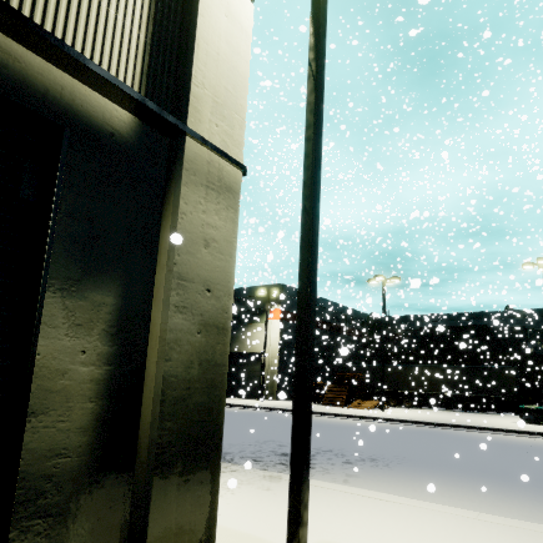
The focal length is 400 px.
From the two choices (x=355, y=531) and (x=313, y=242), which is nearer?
(x=313, y=242)

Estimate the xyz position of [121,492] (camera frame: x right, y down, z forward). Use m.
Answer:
(-1.39, 2.09, 3.74)

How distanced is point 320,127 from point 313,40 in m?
1.30

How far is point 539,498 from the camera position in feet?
26.4

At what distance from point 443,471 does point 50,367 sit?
1101 centimetres

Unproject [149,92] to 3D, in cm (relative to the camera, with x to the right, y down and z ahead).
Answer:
(-126, -186, 463)

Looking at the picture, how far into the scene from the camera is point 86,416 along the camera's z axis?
361 centimetres

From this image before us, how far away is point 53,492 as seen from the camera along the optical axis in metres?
3.31

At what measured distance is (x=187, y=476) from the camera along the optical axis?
407 cm

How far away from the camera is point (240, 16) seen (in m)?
5.70

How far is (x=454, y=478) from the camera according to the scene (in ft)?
31.9

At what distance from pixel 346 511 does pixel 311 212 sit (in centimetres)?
514

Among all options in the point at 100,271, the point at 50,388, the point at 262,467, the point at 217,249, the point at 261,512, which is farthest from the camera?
the point at 262,467

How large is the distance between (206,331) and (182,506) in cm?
181

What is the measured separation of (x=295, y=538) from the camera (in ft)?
13.7

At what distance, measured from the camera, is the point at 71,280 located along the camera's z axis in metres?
3.69

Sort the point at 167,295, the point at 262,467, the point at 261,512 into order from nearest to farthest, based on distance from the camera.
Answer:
the point at 167,295 < the point at 261,512 < the point at 262,467

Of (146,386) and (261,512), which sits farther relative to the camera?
(261,512)

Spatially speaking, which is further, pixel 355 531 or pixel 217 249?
pixel 355 531

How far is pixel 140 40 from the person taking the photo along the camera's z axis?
4632 mm

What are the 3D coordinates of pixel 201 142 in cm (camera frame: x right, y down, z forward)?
(-75, -142, 479)

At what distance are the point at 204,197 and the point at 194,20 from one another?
2.06m

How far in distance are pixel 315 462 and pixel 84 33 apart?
11282mm
